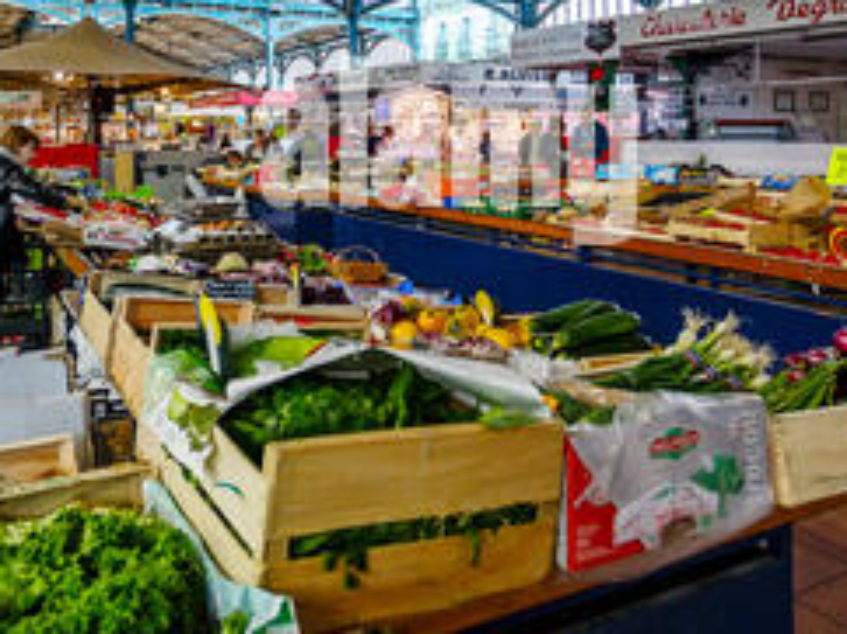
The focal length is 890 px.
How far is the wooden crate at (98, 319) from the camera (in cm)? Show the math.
Edge pixels: (88, 282), (106, 367)
Physical size ≈ 27.0 cm
Size in pixels = sqrt((106 - 88)^2 + (367 - 282)^2) = 87 px
Distance = focal length * physical size / size in pixels = 890 * 27.0 / 87 = 276.2 cm
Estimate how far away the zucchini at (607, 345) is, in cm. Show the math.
Edge pixels: (566, 349), (649, 342)
Physical size ≈ 22.6 cm
Size in pixels = sqrt((649 - 566)^2 + (349 - 342)^2) = 83 px
Distance = focal length * physical size / size in pixels = 890 * 22.6 / 83 = 242.3 cm
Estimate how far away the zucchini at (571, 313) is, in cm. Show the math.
Edge pixels: (529, 330), (609, 301)
Physical size ≈ 25.2 cm
Size in pixels = sqrt((609 - 529)^2 + (330 - 301)^2) = 85 px
Distance = focal length * physical size / size in pixels = 890 * 25.2 / 85 = 263.9 cm
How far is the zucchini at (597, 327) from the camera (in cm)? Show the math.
Edge pixels: (554, 335), (641, 329)
Physical size ≈ 24.1 cm
Size in pixels = sqrt((641 - 554)^2 + (335 - 329)^2) = 87 px
Distance = focal length * physical size / size in pixels = 890 * 24.1 / 87 = 246.5 cm
